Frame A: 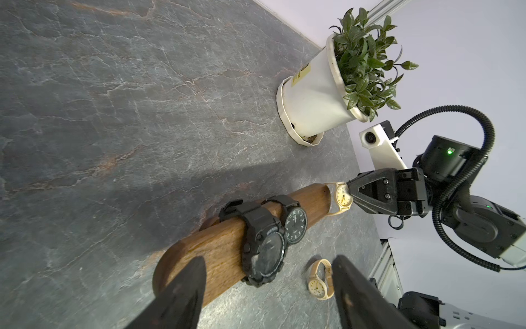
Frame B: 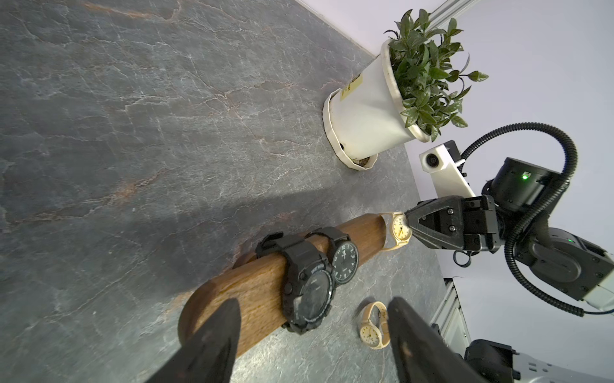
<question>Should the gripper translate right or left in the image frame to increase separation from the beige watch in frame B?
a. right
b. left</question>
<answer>b. left</answer>
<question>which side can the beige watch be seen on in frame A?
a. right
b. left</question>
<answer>a. right</answer>
